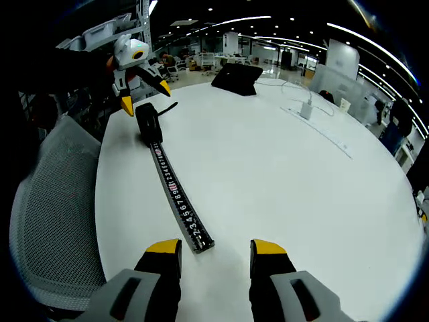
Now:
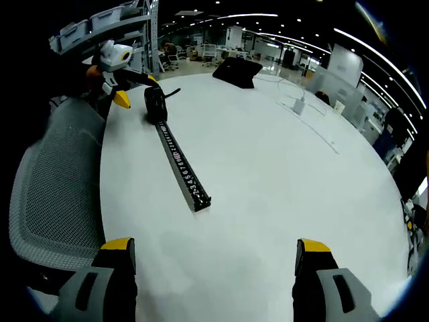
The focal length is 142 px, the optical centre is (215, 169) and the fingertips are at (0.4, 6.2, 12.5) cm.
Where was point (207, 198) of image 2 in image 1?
[210, 240]
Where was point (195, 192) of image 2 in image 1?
[195, 232]
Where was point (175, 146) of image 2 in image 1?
[171, 174]
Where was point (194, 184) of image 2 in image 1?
[194, 223]
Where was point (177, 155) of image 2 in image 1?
[173, 185]
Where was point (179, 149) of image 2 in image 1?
[176, 177]
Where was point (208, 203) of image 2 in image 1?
[211, 245]
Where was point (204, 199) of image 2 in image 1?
[206, 241]
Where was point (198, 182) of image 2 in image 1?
[198, 220]
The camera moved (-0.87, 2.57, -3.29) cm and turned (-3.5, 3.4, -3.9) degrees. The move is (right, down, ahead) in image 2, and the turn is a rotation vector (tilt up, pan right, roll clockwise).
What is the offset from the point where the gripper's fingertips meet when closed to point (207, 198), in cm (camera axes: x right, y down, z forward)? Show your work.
In image 1: (210, 240)
Lens distortion: too large to triangulate
Estimated depth ≈ 19.0 cm
Right of the camera = (x - centre x) × depth / focal length = (207 - 215) × 19.0 / 142 = -1.1 cm
Down from the camera = (y - centre y) × depth / focal length = (198 - 169) × 19.0 / 142 = 3.9 cm
Offset = (right, down, depth) - fingertips = (-1.1, 3.9, 19.0) - (0.4, 6.2, 12.5) = (-1.5, -2.3, 6.5) cm
Between the fingers? no
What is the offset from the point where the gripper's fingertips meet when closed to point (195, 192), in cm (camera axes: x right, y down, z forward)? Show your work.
In image 1: (195, 232)
Lens distortion: too large to triangulate
Estimated depth ≈ 19.4 cm
Right of the camera = (x - centre x) × depth / focal length = (195 - 215) × 19.4 / 142 = -2.7 cm
Down from the camera = (y - centre y) × depth / focal length = (192 - 169) × 19.4 / 142 = 3.1 cm
Offset = (right, down, depth) - fingertips = (-2.7, 3.1, 19.4) - (0.4, 6.2, 12.5) = (-3.1, -3.1, 6.9) cm
Between the fingers? no
